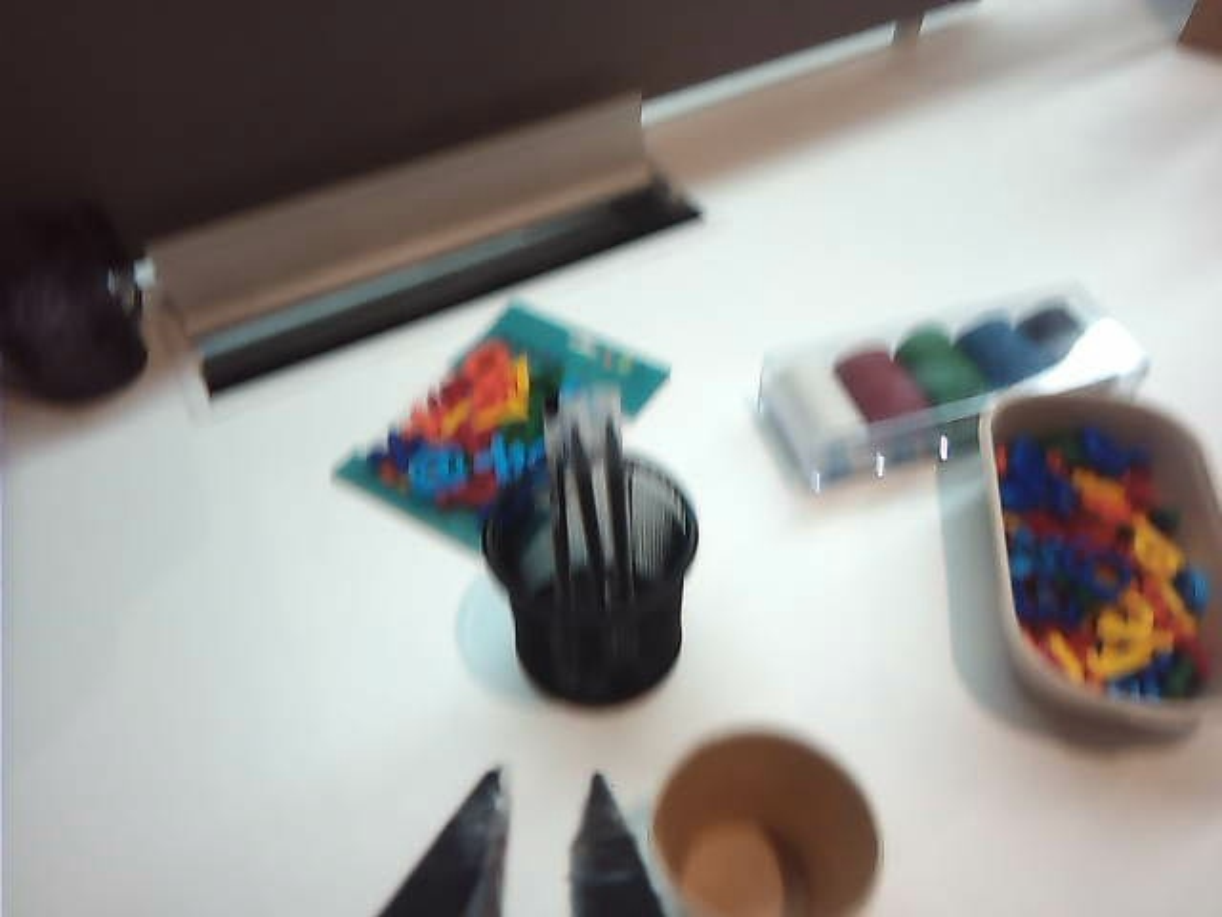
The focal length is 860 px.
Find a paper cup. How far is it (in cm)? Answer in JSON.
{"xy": [764, 831], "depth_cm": 36.6}
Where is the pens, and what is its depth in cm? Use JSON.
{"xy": [583, 501], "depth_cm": 37.4}
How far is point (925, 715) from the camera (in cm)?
40.8
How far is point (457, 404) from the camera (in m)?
0.52
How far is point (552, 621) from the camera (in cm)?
35.0
